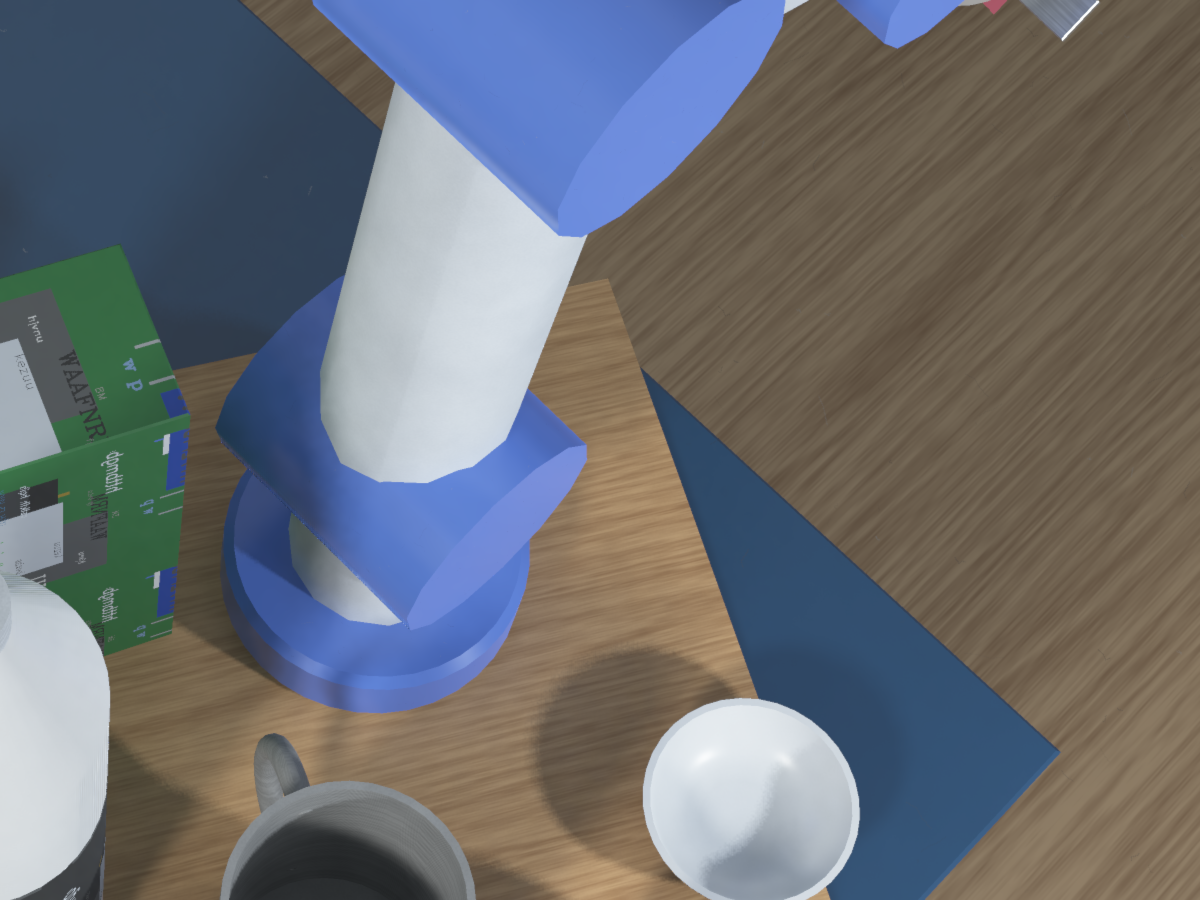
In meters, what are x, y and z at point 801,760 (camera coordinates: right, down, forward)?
(0.082, 0.126, 1.166)

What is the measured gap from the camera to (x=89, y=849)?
967mm

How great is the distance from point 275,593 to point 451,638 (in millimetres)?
72

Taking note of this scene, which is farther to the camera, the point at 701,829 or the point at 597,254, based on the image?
the point at 597,254

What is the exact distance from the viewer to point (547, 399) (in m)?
1.23

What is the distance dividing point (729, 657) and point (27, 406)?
349mm

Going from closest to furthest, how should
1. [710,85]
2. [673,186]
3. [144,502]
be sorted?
[710,85], [144,502], [673,186]

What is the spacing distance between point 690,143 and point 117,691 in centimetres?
40.5

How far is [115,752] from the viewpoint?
1.13 meters

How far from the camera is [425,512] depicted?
1.02 m

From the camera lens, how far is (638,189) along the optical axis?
0.85 metres

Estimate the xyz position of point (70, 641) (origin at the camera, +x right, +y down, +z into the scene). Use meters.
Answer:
(-0.163, 0.059, 0.883)

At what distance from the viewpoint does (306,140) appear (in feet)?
4.16

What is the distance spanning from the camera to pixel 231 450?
42.27 inches

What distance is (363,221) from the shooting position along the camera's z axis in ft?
3.06

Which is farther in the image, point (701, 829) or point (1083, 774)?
point (1083, 774)

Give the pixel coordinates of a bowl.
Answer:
(750, 802)

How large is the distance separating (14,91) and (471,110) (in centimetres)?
50.4
